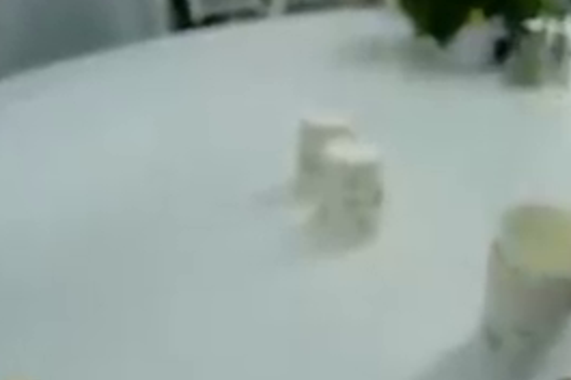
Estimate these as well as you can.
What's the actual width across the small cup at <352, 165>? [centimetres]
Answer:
5.4 cm
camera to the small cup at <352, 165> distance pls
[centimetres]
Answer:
37.1 cm
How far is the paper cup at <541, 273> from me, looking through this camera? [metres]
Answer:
0.225 m
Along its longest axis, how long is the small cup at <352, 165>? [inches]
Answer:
3.5 in
